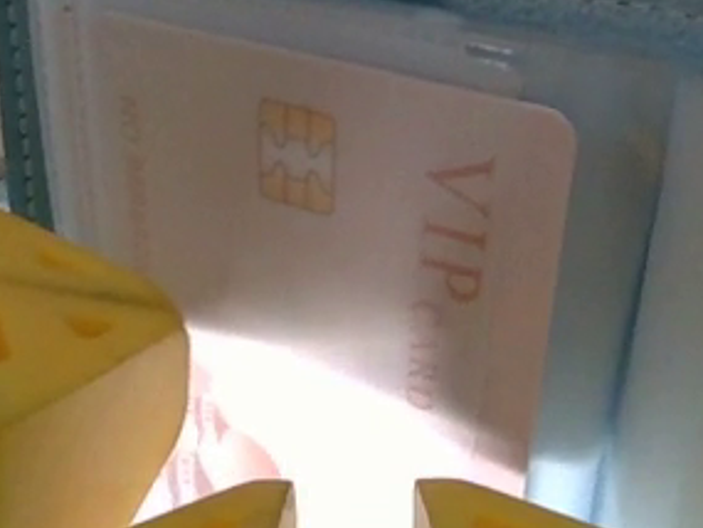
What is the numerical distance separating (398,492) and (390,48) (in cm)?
5.3

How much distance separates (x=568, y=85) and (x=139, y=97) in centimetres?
4.7

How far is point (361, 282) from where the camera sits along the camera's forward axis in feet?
0.337

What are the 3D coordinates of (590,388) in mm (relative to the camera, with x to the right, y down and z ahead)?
(23, 12, 94)

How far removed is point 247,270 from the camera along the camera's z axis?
0.358 ft

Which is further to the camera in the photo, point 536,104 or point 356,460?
point 356,460

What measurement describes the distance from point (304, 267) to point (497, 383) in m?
0.024

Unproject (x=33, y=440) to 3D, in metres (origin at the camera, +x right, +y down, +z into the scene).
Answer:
(-0.024, 0.013, 0.076)

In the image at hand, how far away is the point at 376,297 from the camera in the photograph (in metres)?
0.103

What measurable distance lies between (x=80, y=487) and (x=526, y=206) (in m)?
0.046

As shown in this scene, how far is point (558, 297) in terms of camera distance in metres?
0.092

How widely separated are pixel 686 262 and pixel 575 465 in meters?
0.026

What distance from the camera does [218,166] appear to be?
10.4cm

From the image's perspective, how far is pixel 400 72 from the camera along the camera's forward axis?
3.46 inches

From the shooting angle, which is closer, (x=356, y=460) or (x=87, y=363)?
(x=87, y=363)

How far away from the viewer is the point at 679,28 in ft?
0.264

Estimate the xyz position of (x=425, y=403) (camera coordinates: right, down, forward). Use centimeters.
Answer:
(0.8, 1.5, 10.6)

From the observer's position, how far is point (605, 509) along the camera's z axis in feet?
0.340

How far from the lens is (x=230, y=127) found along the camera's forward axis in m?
0.100

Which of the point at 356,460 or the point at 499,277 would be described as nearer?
the point at 499,277
